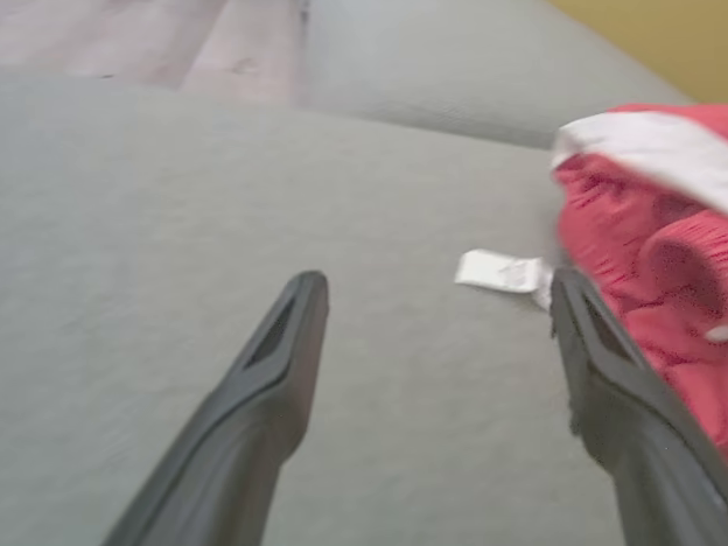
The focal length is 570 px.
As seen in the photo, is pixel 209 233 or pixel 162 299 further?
pixel 209 233

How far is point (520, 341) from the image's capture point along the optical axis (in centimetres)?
22.3

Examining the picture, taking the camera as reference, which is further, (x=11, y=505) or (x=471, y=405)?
(x=471, y=405)

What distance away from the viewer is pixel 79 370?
0.183m

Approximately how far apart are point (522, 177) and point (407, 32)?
44.8cm

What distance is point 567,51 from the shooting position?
2.594 ft

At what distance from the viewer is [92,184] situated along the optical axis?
0.260 metres

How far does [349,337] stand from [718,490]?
0.154 m

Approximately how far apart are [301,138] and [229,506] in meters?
0.295

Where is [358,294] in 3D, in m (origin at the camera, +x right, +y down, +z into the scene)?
(-0.002, 0.009, 0.229)

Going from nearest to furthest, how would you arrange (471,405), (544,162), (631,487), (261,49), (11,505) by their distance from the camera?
1. (631,487)
2. (11,505)
3. (471,405)
4. (544,162)
5. (261,49)

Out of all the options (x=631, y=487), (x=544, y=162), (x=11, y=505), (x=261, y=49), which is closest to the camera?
(x=631, y=487)

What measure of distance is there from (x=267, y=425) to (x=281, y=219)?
0.188m

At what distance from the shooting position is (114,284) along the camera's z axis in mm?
213

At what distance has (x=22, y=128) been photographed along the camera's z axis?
0.293 m

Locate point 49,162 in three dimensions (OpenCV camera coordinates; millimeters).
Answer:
(-139, -49, 269)

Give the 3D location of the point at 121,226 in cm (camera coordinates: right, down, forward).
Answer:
(-9.5, -1.9, 23.9)

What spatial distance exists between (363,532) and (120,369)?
89 mm

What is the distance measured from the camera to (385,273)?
0.242 meters

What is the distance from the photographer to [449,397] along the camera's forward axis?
197 millimetres

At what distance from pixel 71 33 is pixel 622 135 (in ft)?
5.031

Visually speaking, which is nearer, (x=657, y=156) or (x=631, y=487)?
(x=631, y=487)

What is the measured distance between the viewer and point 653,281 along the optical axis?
0.220 metres
